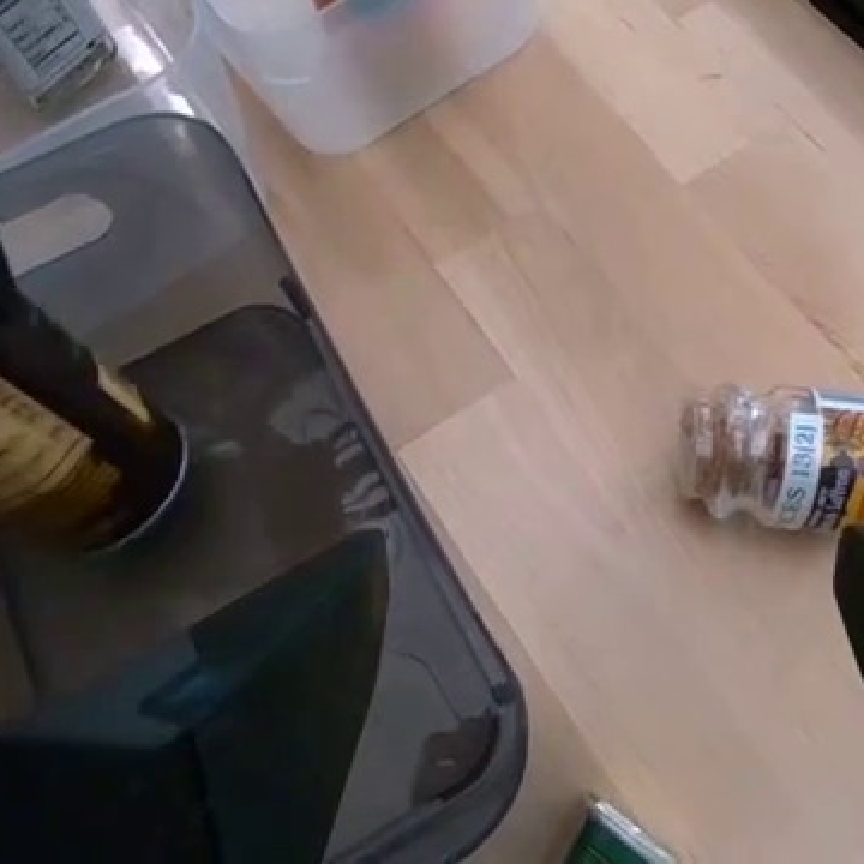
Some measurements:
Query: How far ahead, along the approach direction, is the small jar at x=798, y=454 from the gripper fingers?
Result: 3.9in.
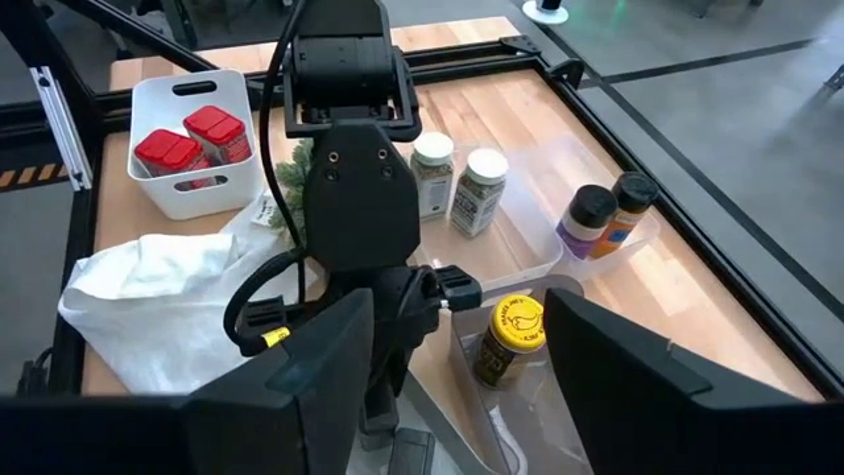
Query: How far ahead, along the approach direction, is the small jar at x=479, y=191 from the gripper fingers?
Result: 14.7in.
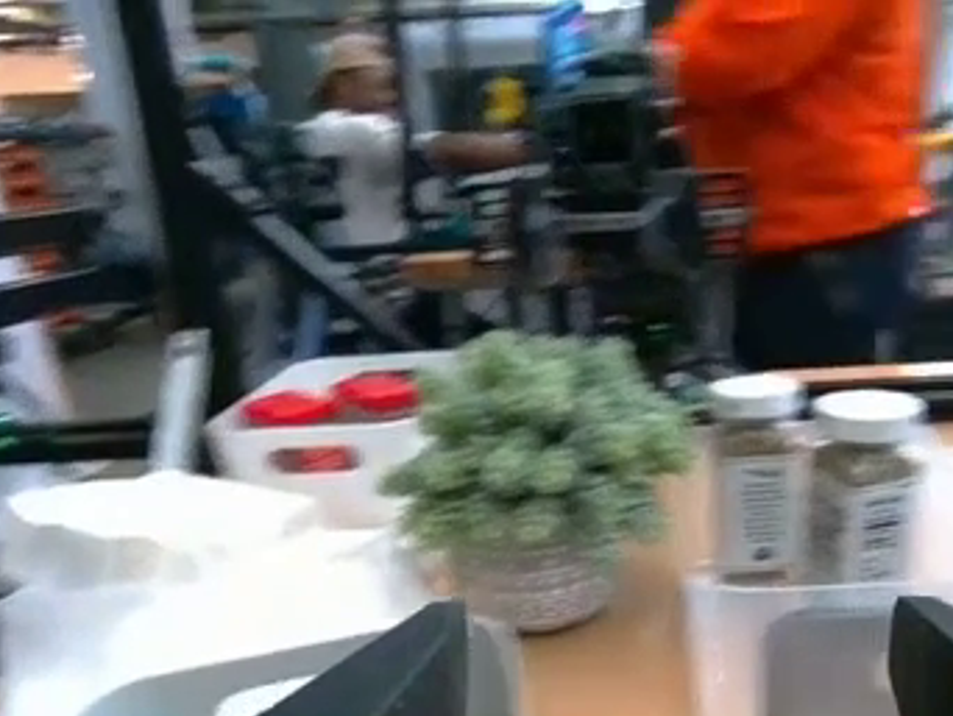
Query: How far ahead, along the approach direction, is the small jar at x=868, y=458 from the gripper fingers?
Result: 12.1in.
